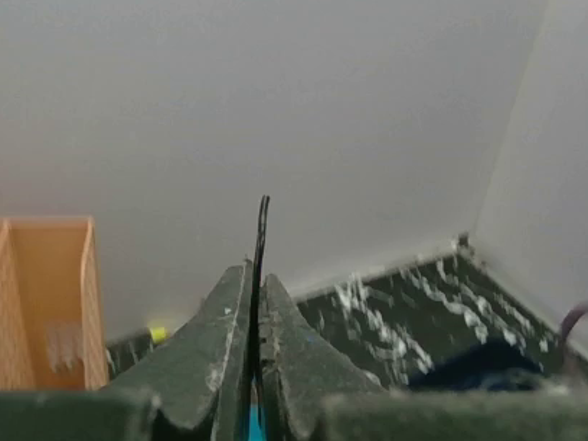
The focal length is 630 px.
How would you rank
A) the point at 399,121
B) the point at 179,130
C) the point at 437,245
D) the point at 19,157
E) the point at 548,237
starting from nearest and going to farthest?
1. the point at 19,157
2. the point at 179,130
3. the point at 399,121
4. the point at 548,237
5. the point at 437,245

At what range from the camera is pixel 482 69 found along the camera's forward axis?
0.936 m

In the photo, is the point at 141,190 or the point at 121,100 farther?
the point at 141,190

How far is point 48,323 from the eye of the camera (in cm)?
66.9

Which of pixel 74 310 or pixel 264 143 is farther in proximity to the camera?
pixel 264 143

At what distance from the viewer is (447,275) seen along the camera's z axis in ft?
3.416

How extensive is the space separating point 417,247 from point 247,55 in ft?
1.657

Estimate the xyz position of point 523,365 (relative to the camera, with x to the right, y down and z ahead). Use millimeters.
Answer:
(300, 189, 835)

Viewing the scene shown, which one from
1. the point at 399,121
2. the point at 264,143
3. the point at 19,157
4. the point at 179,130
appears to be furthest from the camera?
the point at 399,121

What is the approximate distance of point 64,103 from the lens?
2.157ft

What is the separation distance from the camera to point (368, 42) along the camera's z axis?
2.651ft

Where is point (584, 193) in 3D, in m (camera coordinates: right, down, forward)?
(0.421, -0.039, 0.923)

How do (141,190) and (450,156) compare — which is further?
(450,156)

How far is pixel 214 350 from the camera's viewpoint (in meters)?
0.093

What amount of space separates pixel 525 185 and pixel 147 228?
0.603 metres

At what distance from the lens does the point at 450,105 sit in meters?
0.946

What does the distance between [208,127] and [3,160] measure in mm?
239

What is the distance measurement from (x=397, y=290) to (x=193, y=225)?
1.170ft

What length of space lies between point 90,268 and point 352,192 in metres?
0.456

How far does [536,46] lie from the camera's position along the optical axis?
3.097ft

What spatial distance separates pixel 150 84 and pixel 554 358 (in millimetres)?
672

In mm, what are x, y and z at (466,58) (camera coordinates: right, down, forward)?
(248, -235, 908)

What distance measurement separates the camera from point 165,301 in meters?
0.874
